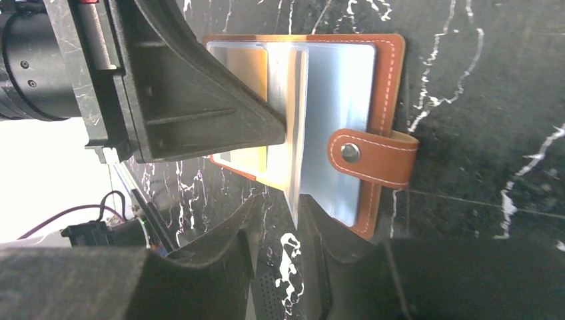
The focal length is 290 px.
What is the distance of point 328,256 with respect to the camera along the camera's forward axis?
0.067m

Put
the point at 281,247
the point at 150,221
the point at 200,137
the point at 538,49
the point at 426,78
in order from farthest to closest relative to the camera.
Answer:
the point at 150,221 > the point at 281,247 > the point at 200,137 > the point at 426,78 > the point at 538,49

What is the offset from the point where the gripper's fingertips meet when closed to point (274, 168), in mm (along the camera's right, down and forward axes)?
(2, -14, 49)

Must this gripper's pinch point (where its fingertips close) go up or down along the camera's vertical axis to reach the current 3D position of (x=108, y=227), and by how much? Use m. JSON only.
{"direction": "down", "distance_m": 0.097}

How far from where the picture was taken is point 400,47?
123 millimetres

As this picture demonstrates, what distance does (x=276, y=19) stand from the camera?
0.592ft

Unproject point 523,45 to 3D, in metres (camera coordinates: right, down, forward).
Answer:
(0.081, -0.040, 0.097)

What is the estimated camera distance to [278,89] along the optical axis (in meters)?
0.177

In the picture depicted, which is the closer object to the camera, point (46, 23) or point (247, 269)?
point (247, 269)

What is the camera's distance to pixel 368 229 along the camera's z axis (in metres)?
0.161

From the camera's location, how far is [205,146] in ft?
0.563

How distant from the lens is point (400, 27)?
125 mm

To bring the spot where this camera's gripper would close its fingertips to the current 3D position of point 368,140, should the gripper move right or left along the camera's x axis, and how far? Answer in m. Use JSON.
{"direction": "right", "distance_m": 0.046}

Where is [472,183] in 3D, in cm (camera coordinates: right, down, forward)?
(7.8, 0.8, 11.8)

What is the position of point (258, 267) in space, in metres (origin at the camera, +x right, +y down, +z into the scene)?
(-0.022, 0.097, 0.267)

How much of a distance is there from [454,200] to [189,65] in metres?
0.143

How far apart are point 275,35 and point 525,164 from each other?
0.142 meters

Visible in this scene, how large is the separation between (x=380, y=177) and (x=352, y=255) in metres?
0.070

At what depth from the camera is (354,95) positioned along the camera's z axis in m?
0.138

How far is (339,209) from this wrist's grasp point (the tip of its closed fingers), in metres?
0.048

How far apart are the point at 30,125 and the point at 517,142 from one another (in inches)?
31.44

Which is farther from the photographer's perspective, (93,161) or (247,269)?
(93,161)

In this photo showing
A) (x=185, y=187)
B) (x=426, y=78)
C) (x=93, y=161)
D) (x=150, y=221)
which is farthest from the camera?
(x=93, y=161)

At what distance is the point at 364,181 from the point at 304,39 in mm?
86

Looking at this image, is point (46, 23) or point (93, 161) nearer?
point (46, 23)

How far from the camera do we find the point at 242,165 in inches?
8.63

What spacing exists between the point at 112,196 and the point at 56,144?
213 millimetres
